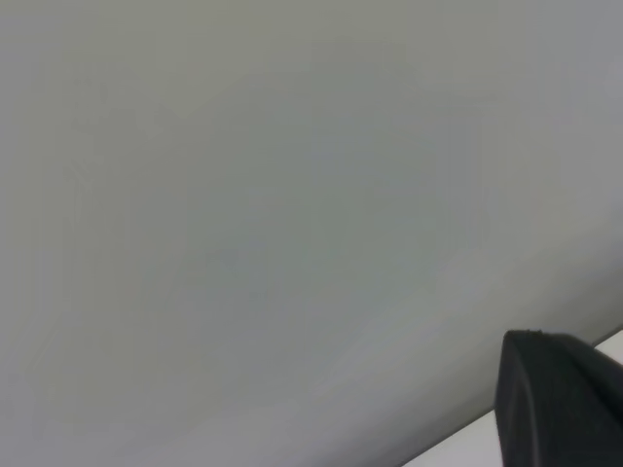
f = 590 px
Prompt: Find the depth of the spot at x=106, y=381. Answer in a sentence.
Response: In this image, the depth of the spot at x=106, y=381 is roughly 475 millimetres.

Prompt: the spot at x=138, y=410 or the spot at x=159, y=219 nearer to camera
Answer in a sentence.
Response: Looking at the spot at x=138, y=410 and the spot at x=159, y=219, the camera sits closer to the spot at x=159, y=219.

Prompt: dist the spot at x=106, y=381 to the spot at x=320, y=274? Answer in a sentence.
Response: The spot at x=320, y=274 lies at a distance from the spot at x=106, y=381 of about 190 millimetres.

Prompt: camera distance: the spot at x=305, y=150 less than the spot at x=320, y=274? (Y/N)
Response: Y.

